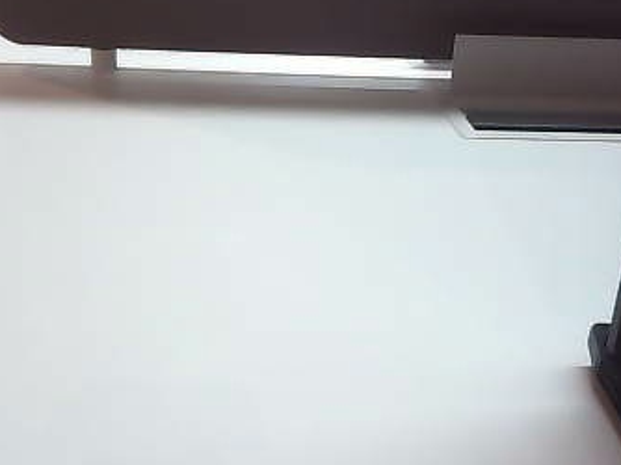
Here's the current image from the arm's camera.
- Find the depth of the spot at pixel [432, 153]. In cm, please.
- 64.6 centimeters
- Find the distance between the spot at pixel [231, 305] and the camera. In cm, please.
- 43.9 centimeters
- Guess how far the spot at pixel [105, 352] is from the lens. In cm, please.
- 39.6 centimeters
